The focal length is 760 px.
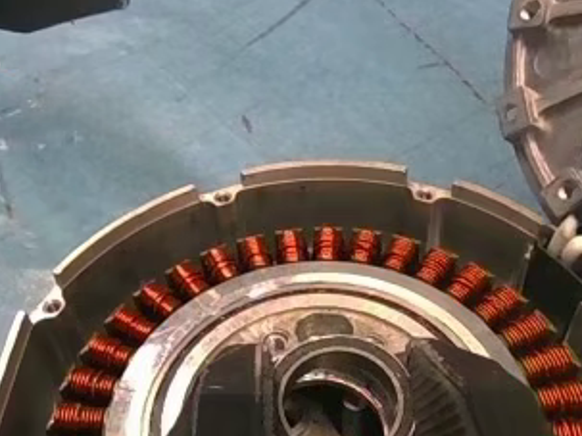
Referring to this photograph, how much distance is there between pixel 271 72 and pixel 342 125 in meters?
0.030

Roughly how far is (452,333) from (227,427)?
1.88 inches

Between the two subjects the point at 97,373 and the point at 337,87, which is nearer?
the point at 97,373

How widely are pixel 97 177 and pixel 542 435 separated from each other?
5.23 inches

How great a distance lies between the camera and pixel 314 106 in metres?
0.196

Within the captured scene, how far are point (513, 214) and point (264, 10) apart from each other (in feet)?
0.434

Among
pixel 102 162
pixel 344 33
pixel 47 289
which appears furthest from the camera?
pixel 344 33

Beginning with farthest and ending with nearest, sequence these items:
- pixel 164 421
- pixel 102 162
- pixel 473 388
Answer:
1. pixel 102 162
2. pixel 164 421
3. pixel 473 388

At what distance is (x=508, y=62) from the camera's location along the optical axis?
0.131m

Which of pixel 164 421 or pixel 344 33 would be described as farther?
pixel 344 33

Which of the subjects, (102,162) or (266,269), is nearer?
(266,269)

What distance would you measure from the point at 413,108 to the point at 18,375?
0.123 meters

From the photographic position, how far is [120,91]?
206 millimetres

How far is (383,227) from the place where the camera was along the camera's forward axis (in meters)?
0.130

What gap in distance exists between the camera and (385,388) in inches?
3.93

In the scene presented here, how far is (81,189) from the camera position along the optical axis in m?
0.179

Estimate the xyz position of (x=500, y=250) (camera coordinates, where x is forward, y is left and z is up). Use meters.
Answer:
(0.124, -0.034, -0.006)

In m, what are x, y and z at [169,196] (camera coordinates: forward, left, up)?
(0.128, 0.021, 0.003)

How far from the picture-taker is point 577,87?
0.121 metres

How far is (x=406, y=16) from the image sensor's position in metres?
0.223

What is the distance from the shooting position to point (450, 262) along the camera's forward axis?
12.4 cm

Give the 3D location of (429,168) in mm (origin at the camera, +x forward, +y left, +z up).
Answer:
(178, -32, 11)

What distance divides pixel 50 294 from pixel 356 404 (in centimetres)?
5.0
